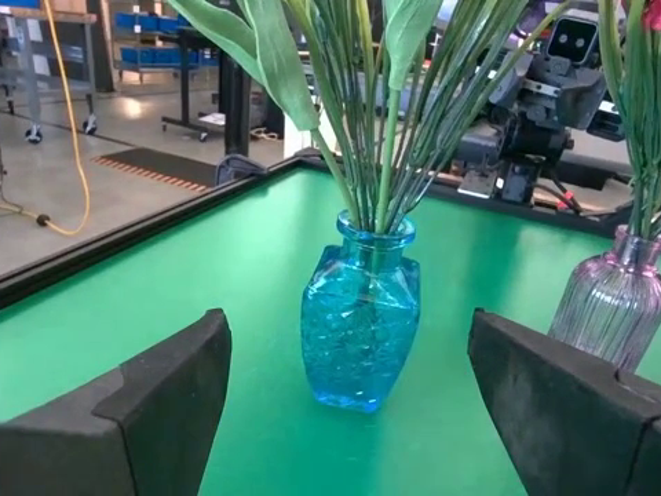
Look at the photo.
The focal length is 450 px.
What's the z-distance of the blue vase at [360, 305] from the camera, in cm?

25.3 centimeters.

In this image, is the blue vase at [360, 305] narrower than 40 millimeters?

No.

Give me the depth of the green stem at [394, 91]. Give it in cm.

20.6 centimeters.

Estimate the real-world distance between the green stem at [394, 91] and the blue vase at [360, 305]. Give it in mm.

115 millimeters.

